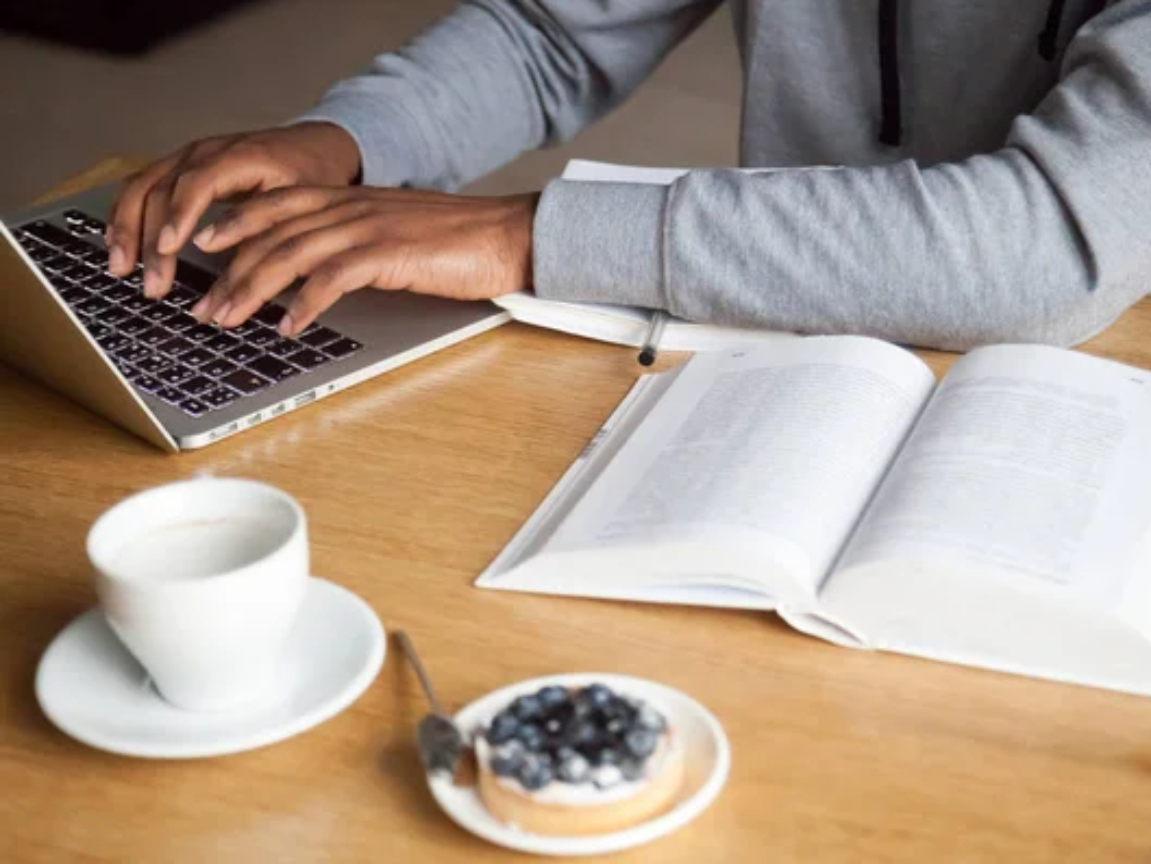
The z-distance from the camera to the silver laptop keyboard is 5.3 feet.
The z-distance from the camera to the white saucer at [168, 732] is 4.0 feet.
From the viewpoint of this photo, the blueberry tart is 3.8 feet away.
